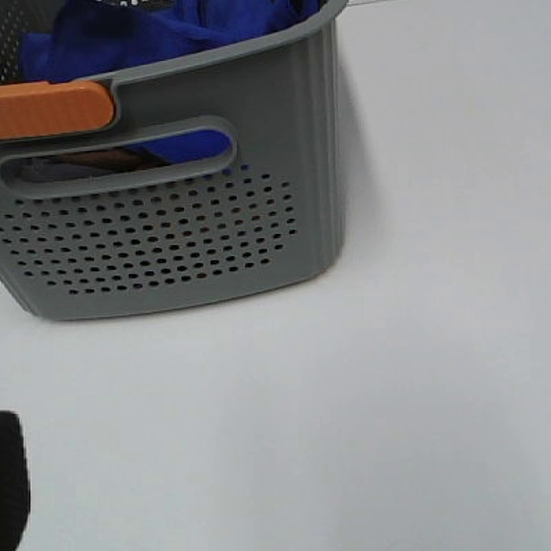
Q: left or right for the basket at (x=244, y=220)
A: The basket at (x=244, y=220) lies to the gripper's left.
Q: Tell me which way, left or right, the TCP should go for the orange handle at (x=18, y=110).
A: To grasp the orange handle at (x=18, y=110), the jaws have to slide left.
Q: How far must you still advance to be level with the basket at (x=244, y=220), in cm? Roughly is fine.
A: The approach depth from the fingertips to the basket at (x=244, y=220) is about 29cm.
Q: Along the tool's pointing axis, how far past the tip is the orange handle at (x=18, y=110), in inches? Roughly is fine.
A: Moving straight along its axis, the tool tip reaches the level of the orange handle at (x=18, y=110) after 9in.
